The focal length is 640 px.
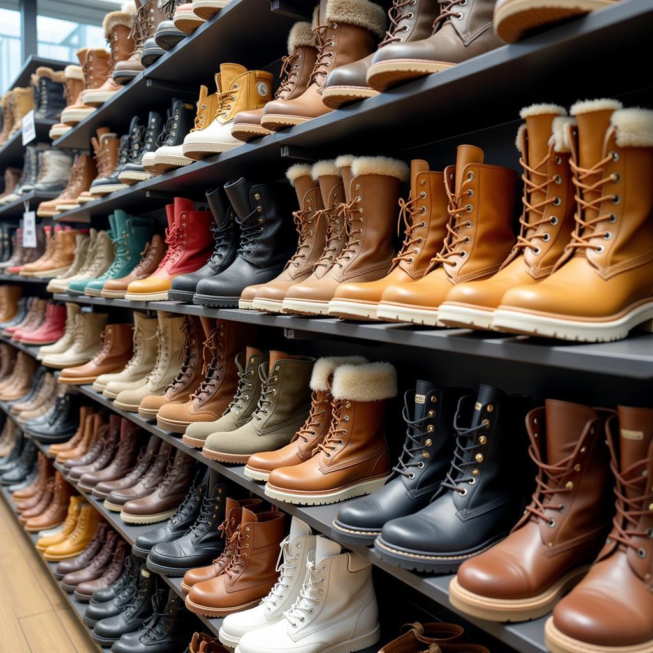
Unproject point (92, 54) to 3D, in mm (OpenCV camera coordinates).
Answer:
(-1276, -1481, 3488)

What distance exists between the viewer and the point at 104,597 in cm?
264

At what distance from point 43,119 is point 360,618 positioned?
4113mm

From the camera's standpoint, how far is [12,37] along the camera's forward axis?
575 centimetres

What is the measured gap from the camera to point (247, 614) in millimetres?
1719

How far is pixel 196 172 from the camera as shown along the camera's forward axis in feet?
7.23

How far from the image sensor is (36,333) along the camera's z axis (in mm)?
4188

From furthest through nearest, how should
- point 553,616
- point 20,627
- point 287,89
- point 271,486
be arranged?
point 20,627 > point 287,89 > point 271,486 > point 553,616

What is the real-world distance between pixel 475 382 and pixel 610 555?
720 millimetres

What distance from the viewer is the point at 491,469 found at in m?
1.24

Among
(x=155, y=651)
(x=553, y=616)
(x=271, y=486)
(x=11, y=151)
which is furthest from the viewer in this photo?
(x=11, y=151)

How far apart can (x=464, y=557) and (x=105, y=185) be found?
244 centimetres

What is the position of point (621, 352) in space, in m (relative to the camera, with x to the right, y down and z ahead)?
(0.41, 0.04, 0.88)

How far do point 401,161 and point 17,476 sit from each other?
3.83 metres

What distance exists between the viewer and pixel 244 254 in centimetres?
207

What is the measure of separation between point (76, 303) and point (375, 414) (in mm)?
2877

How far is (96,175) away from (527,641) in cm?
356

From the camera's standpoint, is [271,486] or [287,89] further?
[287,89]

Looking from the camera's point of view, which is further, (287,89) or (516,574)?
(287,89)

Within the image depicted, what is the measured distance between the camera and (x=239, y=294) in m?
1.97

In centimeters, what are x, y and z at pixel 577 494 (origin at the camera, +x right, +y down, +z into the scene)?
(43, 28, 108)

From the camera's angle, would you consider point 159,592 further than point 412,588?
Yes

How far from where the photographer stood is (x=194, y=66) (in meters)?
2.48
